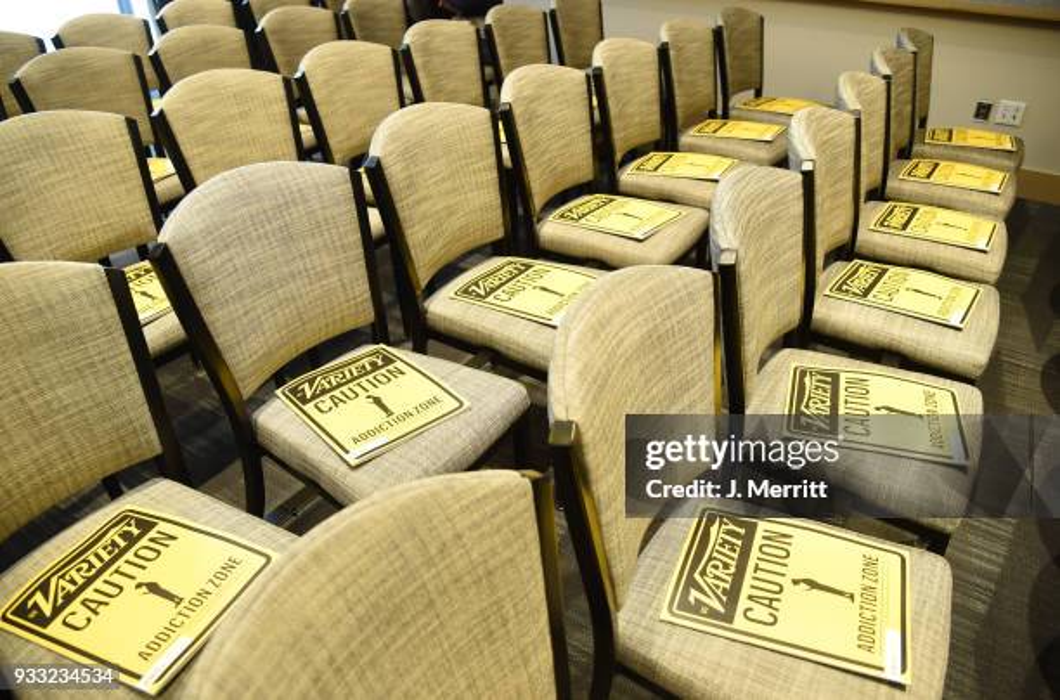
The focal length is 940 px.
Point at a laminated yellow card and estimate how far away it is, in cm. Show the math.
Location: (795, 591)
Opposite edges: (678, 560), (908, 622)
Span in the image = √((908 - 678)² + (622 - 560)²) = 238 px
Actual span ≈ 32.4 cm
Depth = focal length · actual span / span in the image = 940 · 32.4 / 238 = 128.0 cm
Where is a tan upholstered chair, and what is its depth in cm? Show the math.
Location: (394, 600)
Opposite edges: (186, 673), (553, 562)
Span in the image = √((553 - 186)² + (673 - 562)²) = 383 px
Actual span ≈ 37.9 cm
Depth = focal length · actual span / span in the image = 940 · 37.9 / 383 = 93.0 cm
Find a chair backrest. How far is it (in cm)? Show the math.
Location: (626, 387)
Opposite edges: (615, 609), (653, 265)
Span in the image = √((653 - 615)² + (609 - 265)²) = 346 px
Actual span ≈ 45.4 cm
Depth = focal length · actual span / span in the image = 940 · 45.4 / 346 = 123.3 cm
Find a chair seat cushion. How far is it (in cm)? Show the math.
Location: (411, 453)
Opposite edges: (276, 456), (529, 404)
Span in the image = √((529 - 276)² + (456 - 404)²) = 258 px
Actual span ≈ 42.8 cm
Depth = focal length · actual span / span in the image = 940 · 42.8 / 258 = 155.9 cm
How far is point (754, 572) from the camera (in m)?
1.30
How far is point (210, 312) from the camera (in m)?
1.54
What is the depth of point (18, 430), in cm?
132.6
